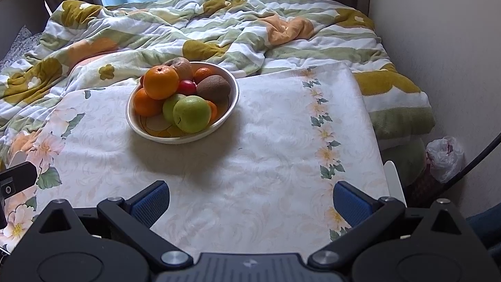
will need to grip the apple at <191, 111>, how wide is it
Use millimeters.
54 mm
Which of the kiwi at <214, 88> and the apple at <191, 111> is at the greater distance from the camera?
the kiwi
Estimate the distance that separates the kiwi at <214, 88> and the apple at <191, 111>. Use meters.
0.089 m
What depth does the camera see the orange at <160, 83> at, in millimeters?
371 mm
